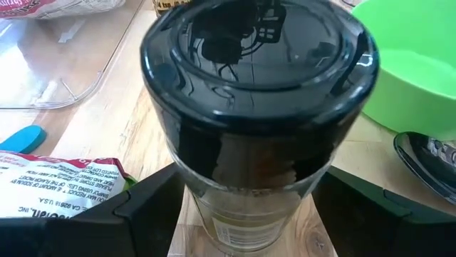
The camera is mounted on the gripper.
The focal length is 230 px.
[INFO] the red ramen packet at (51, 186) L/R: Left.
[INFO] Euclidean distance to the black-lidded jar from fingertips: 6.7cm.
